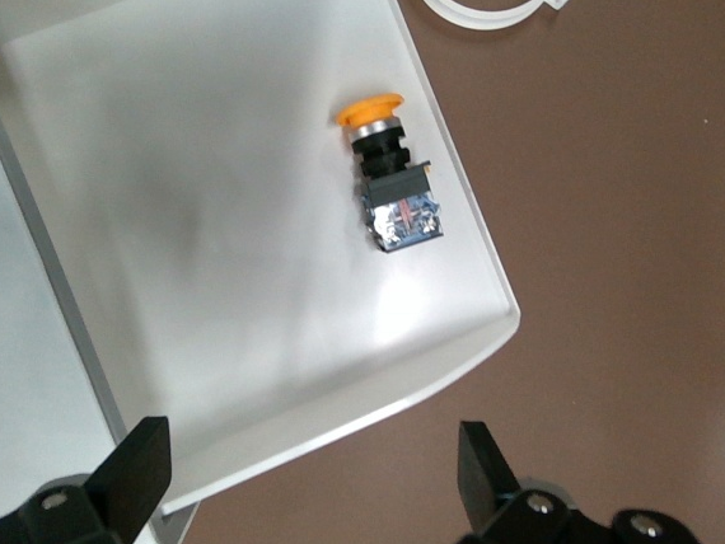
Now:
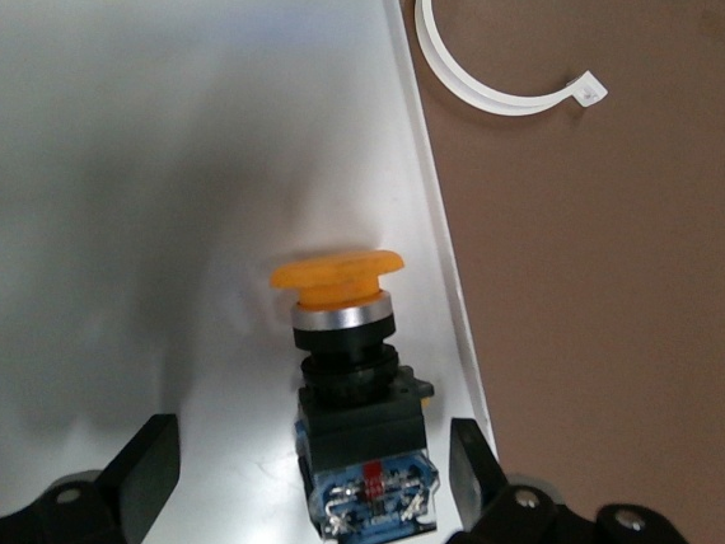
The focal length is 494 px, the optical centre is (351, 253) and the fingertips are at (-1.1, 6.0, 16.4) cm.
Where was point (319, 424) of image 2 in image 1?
[371, 184]
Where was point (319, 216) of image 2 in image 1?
[355, 89]
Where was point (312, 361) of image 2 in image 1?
[363, 158]
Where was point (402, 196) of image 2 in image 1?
[401, 72]
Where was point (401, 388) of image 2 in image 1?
[412, 165]
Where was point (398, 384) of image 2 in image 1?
[411, 164]
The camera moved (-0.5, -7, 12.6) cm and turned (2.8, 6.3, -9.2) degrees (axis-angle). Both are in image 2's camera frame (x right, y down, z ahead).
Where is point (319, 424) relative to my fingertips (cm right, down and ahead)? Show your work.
Match in image 1: (371, 184)
Lens distortion: small
With the camera's turn undone = (371, 184) rotated by (-2.8, -6.3, 9.2) degrees = (326, 208)
Parallax in y = 208 - 424 = -216 px
Pixels from centre = 208 - 253 = -45 px
Depth = (focal length × move down - pixels from centre × move ahead) / parallax = (494 × (-7) - (-45) × 12.6) / (-216) = (-3458 - (-567)) / (-216) = -2891 / (-216) = 13.4 cm
Right of the camera = (x - centre x) × depth / focal length = (319 - 351) × 13.4 / 494 = -0.9 cm
Down from the camera = (y - centre y) × depth / focal length = (424 - 253) × 13.4 / 494 = 4.6 cm
From the fingertips = (right, down, depth) - fingertips = (-0.9, 4.6, 13.4) - (-1.1, 6.0, 16.4) = (0.2, -1.4, -3.0) cm
Is that point where the fingertips would close? maybe
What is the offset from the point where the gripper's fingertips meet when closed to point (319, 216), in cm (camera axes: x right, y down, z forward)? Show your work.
Match in image 1: (355, 89)
Lens distortion: small
With the camera's turn undone = (355, 89) rotated by (-2.8, -6.3, 9.2) degrees = (325, 113)
Parallax in y = 113 - 216 = -103 px
Pixels from centre = 113 - 253 = -140 px
Depth = (focal length × move down - pixels from centre × move ahead) / parallax = (494 × (-7) - (-140) × 12.6) / (-103) = (-3458 - (-1764)) / (-103) = -1694 / (-103) = 16.4 cm
Right of the camera = (x - centre x) × depth / focal length = (319 - 351) × 16.4 / 494 = -1.1 cm
Down from the camera = (y - centre y) × depth / focal length = (216 - 253) × 16.4 / 494 = -1.2 cm
From the fingertips = (right, down, depth) - fingertips = (-1.1, -1.2, 16.4) - (-1.1, 6.0, 16.4) = (0.0, -7.2, 0.0) cm
Is that point where the fingertips would close? no
